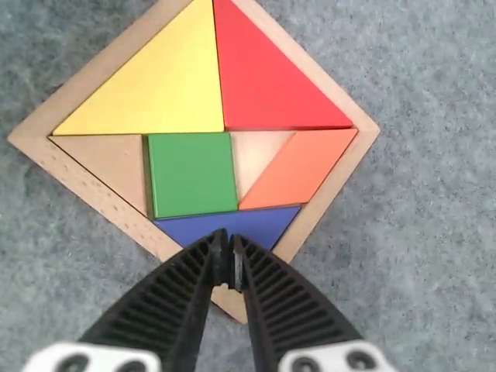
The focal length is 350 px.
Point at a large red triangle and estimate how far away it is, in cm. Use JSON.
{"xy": [267, 94], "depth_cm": 16.8}
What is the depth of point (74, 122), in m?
0.14
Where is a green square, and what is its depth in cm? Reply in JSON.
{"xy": [191, 168], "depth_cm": 15.2}
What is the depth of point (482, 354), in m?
0.20
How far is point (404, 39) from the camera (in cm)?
21.2
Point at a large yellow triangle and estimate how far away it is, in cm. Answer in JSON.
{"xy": [166, 89], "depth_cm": 15.3}
